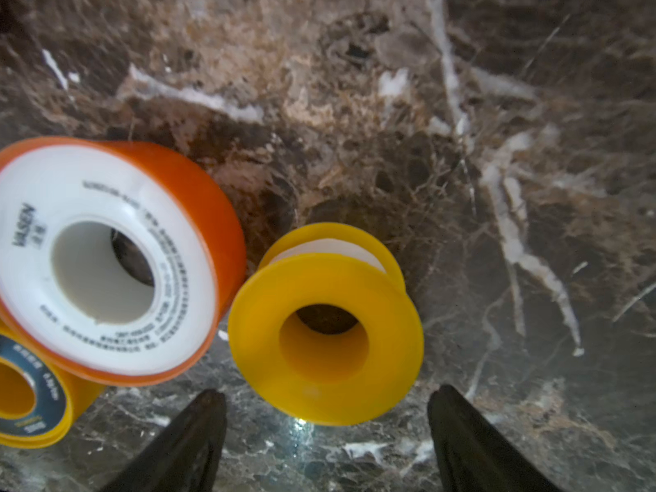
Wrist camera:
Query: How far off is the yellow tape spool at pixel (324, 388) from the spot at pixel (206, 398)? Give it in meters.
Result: 0.037 meters.
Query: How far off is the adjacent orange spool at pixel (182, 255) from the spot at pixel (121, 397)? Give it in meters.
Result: 0.098 meters.
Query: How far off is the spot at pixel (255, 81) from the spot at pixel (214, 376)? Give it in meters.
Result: 0.111 meters.
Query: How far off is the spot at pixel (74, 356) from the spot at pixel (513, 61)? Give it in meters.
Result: 0.161 meters.
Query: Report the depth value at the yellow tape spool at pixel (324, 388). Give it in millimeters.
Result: 88 millimeters.
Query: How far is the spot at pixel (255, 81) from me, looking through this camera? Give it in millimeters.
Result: 83 millimeters.
